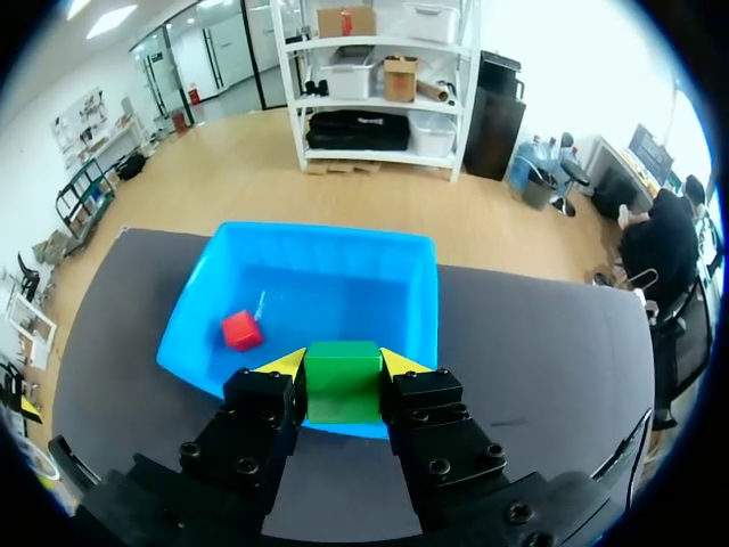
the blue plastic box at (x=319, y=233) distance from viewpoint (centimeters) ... 22.5
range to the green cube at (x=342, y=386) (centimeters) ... 9.2
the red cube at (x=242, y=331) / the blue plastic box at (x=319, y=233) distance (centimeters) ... 12.1
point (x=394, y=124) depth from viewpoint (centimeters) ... 144.2
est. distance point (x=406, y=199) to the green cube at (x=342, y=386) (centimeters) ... 145.3
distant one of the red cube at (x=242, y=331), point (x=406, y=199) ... point (x=406, y=199)
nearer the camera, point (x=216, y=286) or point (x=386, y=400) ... point (x=386, y=400)
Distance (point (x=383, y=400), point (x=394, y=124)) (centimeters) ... 172.1
